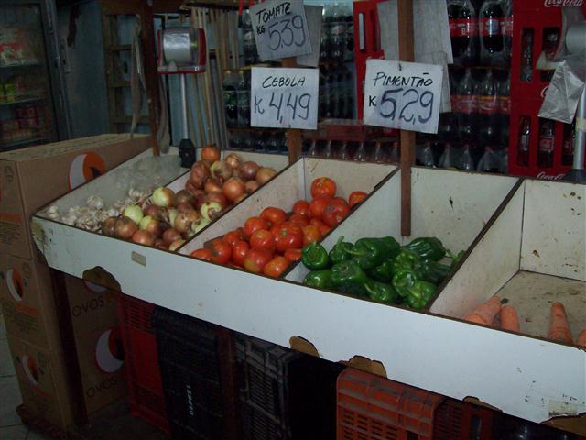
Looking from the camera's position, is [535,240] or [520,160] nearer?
[535,240]

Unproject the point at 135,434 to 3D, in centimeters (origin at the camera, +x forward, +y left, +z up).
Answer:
(261, 71, -97)

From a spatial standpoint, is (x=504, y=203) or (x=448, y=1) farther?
(x=448, y=1)

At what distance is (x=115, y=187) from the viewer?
2.67 meters

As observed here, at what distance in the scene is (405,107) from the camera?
5.79ft

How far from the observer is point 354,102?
5.35 metres

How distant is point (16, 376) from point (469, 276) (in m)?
2.46

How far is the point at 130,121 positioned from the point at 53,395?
454 cm

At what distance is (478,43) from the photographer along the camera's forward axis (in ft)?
12.5

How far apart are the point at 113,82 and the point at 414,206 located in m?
5.46

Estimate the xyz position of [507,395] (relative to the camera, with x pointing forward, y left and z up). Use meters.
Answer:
(1.20, -0.45, -0.36)

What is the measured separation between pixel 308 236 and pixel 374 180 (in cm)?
43

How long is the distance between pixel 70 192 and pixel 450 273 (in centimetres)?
173

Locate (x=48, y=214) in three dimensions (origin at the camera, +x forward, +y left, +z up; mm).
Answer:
(2387, 1013, 21)

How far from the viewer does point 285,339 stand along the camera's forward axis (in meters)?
1.57

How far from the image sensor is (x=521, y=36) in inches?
121

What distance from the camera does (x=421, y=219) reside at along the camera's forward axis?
209 cm

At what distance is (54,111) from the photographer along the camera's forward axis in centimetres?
556

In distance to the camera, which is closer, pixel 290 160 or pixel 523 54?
pixel 290 160

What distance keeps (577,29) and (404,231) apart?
2.75 ft

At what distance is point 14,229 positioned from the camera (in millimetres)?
2441

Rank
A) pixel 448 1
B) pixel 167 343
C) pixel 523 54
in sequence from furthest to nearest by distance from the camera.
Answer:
pixel 448 1 > pixel 523 54 > pixel 167 343

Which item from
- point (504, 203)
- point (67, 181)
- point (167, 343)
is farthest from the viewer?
point (67, 181)
